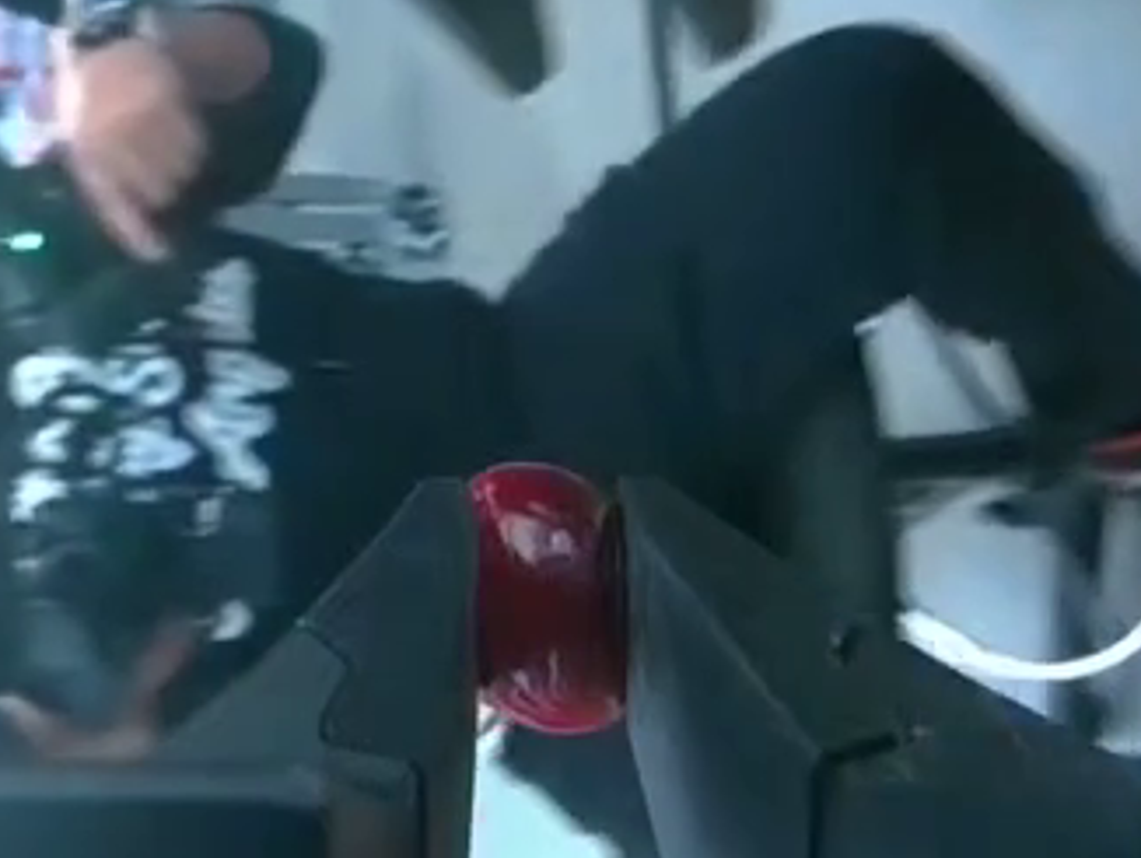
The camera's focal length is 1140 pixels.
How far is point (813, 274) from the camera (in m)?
0.70
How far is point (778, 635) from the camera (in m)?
0.07
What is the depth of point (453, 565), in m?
0.09
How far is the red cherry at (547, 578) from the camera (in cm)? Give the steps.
True size: about 2.3 cm
Endpoints: (542, 469), (556, 735)
Apparent size = sqrt((556 - 542)^2 + (735 - 469)^2) = 266 px
Distance from the camera = focal length * true size / apparent size = 1140 * 2.3 / 266 = 9.9 cm
